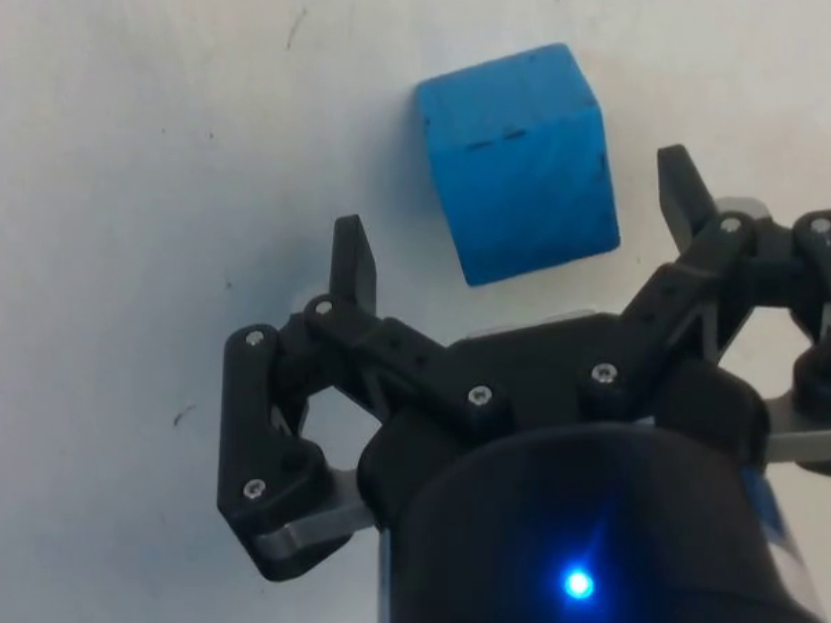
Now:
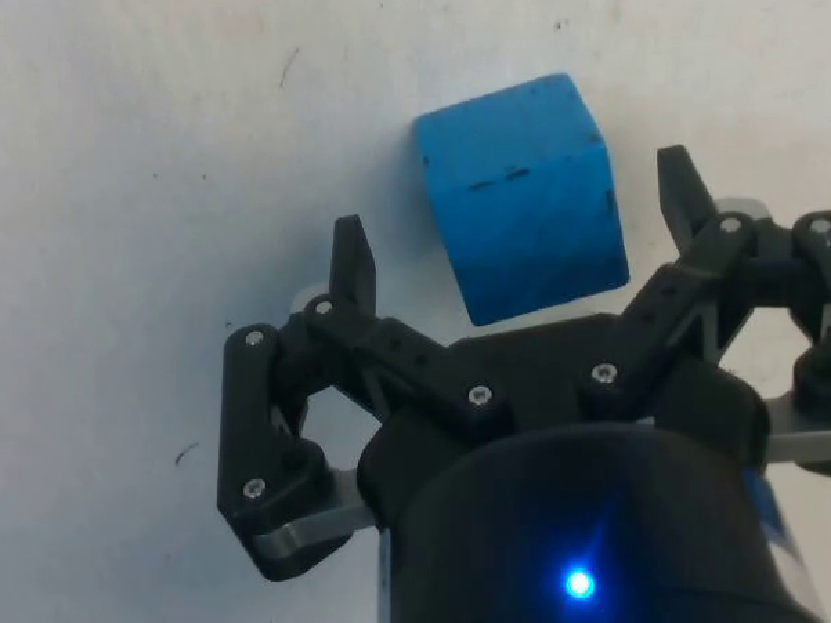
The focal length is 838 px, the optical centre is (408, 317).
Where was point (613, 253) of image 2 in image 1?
[604, 215]
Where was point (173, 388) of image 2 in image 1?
[173, 347]
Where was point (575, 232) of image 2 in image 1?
[569, 194]
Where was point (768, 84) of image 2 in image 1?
[758, 61]
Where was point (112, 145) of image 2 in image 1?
[123, 101]
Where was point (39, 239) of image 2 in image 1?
[48, 193]
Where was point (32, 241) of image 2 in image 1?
[41, 194]
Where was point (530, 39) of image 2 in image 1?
[530, 8]
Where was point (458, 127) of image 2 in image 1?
[459, 92]
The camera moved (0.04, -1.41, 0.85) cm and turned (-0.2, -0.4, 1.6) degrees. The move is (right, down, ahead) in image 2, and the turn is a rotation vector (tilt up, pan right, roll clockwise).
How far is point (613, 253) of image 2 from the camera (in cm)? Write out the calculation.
Same point in image 1: (604, 215)
Lens distortion: small
With the camera's turn undone = (604, 215) rotated by (0.2, 0.4, -1.6) degrees = (607, 206)
Parallax in y = 206 − 253 = -47 px
Pixels from centre = 206 − 317 = -111 px
Depth = (focal length × move down − pixels from centre × move ahead) ÷ parallax = (838 × (-1.41) − (-111) × 0.85) ÷ (-47) = (-1181.58 − (-94.35)) ÷ (-47) = -1087.23 ÷ (-47) = 23.1 cm
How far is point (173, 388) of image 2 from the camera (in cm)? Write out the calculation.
Same point in image 1: (173, 347)
Lens distortion: small
With the camera's turn undone = (173, 347) rotated by (0.2, 0.4, -1.6) degrees = (180, 350)
Parallax in y = 350 − 388 = -38 px
Pixels from centre = 350 − 317 = 33 px
Depth = (focal length × move down − pixels from centre × move ahead) ÷ parallax = (838 × (-1.41) − 33 × 0.85) ÷ (-38) = (-1181.58 − 28.05) ÷ (-38) = -1209.63 ÷ (-38) = 31.8 cm
